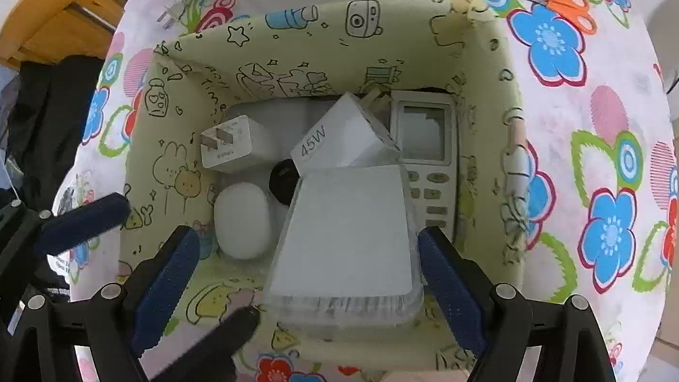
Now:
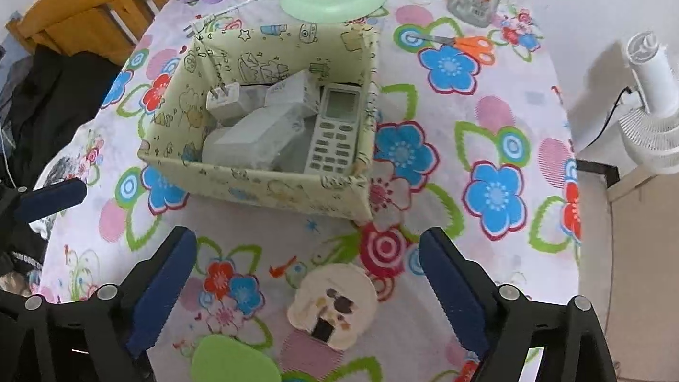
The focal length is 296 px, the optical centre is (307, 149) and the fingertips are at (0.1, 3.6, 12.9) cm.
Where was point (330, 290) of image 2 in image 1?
out of view
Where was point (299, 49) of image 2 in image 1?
[345, 48]
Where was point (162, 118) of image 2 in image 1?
[136, 216]
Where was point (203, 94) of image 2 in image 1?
[193, 141]
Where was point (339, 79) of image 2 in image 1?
[414, 85]
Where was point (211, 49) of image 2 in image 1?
[187, 65]
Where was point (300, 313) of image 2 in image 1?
out of view
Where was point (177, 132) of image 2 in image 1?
[166, 221]
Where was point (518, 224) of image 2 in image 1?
[626, 266]
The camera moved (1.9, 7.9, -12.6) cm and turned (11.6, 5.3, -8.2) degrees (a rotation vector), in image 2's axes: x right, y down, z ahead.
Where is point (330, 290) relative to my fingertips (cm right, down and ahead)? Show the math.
In image 1: out of view, so can't triangulate
Depth ≈ 24.0 cm
Right of the camera ≈ 2.1 cm
Down from the camera ≈ 12.5 cm
Offset = (right, down, depth) − fingertips = (2.1, 12.5, 24.0) − (0.1, 3.6, 12.9) = (2.0, 8.9, 11.1) cm
Between the fingers? no
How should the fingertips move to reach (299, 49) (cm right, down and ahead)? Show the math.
In image 1: (345, 48)
Lens distortion: small
With the camera's turn undone = (345, 48) rotated by (-11.6, -5.3, 8.2) degrees = (325, 116)
Disparity in y = 116 − 49 = 67 px
Pixels from centre = 116 − 149 = -33 px
Depth = (focal length × move down − pixels from centre × move ahead) / disparity = (296 × 7.9 − (-33) × (-12.6)) / 67 = (2338.4 − 415.8) / 67 = 1922.6 / 67 = 28.7 cm
Right of the camera ≈ -0.8 cm
Down from the camera ≈ -10.1 cm
Offset = (right, down, depth) − fingertips = (-0.8, -10.1, 28.7) − (0.1, 3.6, 12.9) = (-0.9, -13.7, 15.8) cm
Between the fingers? no
